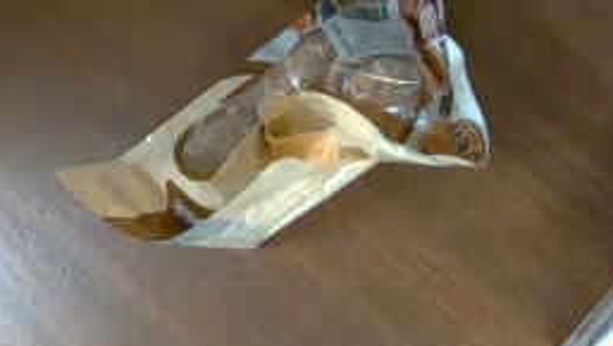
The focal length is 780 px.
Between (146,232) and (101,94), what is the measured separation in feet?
0.347

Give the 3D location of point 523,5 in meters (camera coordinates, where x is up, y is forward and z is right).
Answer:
(0.080, 0.394, 0.103)

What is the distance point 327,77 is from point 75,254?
18.3 cm

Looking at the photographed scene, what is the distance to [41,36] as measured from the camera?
1.454 ft

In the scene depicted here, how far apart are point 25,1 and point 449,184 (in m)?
0.264

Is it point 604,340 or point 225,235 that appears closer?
point 604,340

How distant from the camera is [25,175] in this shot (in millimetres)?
439

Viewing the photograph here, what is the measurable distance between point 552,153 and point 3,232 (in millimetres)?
303

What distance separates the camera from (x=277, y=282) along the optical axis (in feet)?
1.330

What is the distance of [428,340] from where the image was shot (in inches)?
15.33

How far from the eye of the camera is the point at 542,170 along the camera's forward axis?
38.6cm

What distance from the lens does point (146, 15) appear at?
16.98 inches

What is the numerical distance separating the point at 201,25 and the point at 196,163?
0.285ft

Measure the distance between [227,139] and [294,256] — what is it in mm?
71

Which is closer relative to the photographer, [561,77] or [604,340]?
[604,340]

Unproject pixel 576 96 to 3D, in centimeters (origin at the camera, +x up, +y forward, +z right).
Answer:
(3.5, 38.6, 12.6)

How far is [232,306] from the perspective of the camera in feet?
1.343

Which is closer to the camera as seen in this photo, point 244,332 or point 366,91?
point 366,91

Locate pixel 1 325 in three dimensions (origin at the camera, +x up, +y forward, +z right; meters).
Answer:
(-0.090, 0.435, -0.180)

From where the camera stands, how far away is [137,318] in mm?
419

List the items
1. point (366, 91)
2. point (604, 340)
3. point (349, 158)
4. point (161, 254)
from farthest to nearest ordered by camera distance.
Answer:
point (161, 254), point (349, 158), point (366, 91), point (604, 340)

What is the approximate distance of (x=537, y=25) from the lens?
1.285 feet

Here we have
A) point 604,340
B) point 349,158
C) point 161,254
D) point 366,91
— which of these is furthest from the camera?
point 161,254
